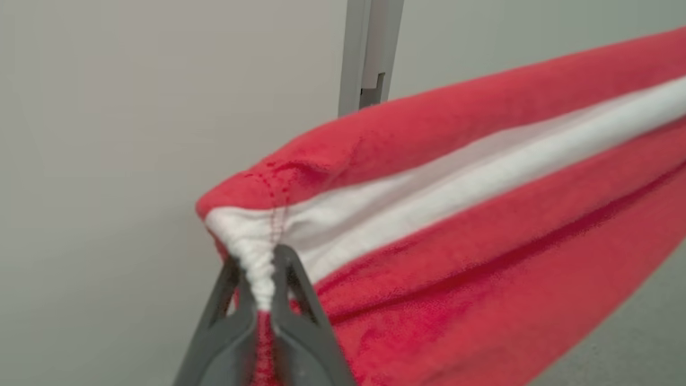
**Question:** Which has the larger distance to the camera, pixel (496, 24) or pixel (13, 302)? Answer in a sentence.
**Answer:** That would be pixel (496, 24).

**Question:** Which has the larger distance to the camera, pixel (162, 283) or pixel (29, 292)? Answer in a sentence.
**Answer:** That would be pixel (162, 283).

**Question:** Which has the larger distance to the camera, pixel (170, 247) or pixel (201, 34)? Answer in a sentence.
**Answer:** That would be pixel (170, 247).

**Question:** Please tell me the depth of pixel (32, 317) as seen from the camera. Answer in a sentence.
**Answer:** I'd estimate 342 millimeters.

